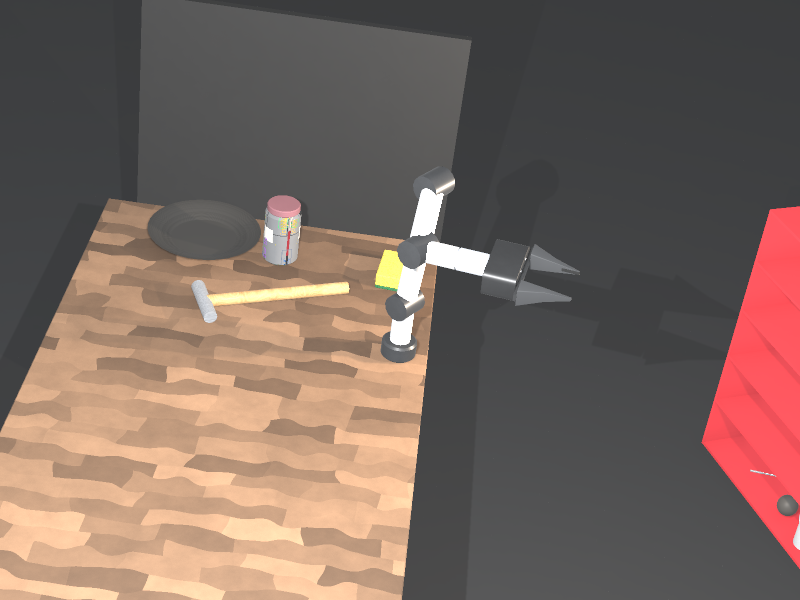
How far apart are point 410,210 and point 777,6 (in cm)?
402.0

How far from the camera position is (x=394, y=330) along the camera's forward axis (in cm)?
293.3

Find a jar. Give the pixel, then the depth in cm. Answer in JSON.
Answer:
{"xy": [281, 230], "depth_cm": 313.1}

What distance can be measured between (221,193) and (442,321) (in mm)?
1201

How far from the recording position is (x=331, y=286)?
3102 millimetres

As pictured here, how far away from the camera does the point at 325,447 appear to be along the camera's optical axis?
2.725 metres

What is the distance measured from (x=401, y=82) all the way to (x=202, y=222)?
58.1 cm

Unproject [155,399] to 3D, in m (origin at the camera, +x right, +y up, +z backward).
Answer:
(-0.442, -0.180, -2.780)

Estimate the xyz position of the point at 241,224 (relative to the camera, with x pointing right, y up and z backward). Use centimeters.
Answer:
(-33.7, 16.1, -327.7)

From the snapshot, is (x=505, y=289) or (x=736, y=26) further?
(x=736, y=26)

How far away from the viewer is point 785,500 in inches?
161.76

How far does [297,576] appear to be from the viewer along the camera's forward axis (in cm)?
245.5

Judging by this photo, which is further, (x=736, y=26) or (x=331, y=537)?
(x=736, y=26)

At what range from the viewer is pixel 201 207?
3307 millimetres

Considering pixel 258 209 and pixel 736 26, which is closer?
pixel 258 209

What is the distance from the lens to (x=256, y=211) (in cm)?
372.4

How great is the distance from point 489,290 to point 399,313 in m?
0.310

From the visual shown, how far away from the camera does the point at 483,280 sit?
8.584 ft
